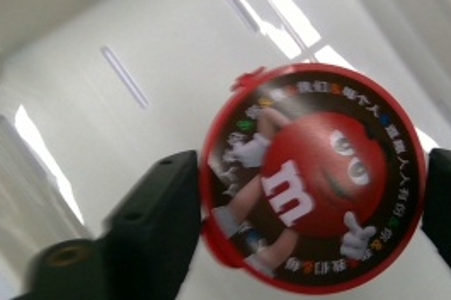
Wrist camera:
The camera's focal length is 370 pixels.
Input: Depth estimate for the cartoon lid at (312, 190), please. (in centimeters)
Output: 9.2 cm.
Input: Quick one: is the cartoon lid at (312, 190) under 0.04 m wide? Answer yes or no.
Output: No.
